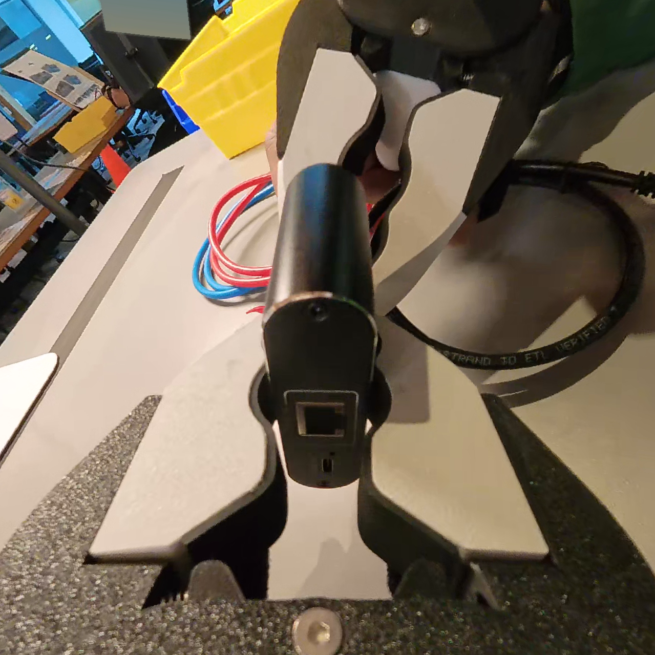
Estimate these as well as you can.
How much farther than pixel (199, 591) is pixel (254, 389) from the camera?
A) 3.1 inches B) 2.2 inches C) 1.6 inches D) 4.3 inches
C)
